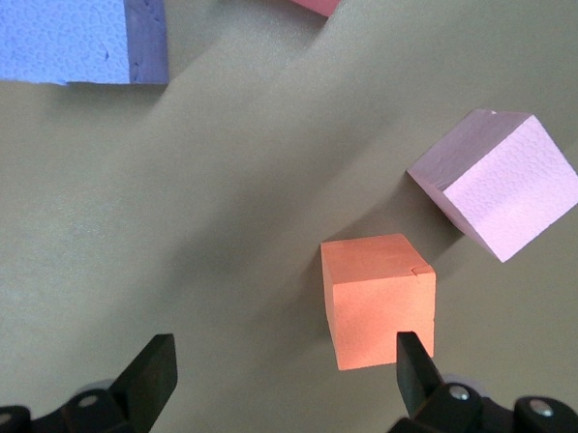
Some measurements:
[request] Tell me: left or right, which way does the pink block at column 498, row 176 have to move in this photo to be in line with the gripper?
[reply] left
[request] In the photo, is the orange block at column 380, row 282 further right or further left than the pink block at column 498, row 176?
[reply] left
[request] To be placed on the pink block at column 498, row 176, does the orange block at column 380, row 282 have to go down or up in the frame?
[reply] up
